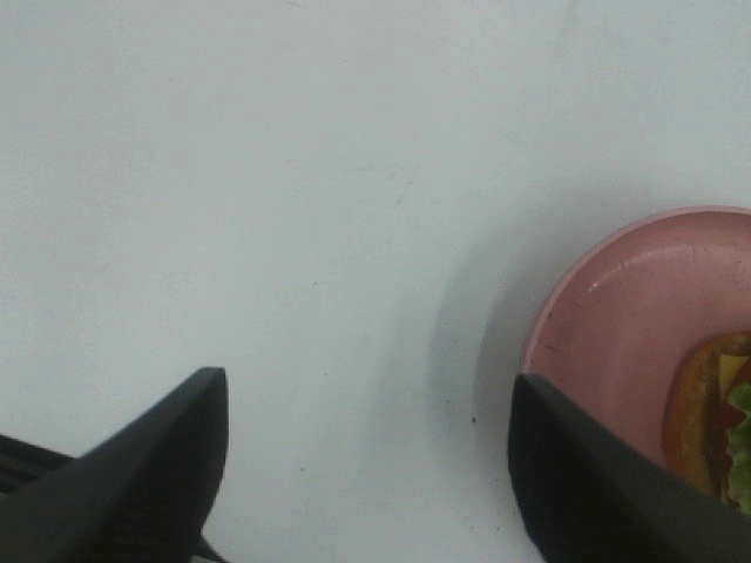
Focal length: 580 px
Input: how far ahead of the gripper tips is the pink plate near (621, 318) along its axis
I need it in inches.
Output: 6.3 in.
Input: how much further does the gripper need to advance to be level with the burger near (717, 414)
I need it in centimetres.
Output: 10.1 cm.
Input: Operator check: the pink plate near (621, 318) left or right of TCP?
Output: Right.
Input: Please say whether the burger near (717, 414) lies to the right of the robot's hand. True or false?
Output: True.
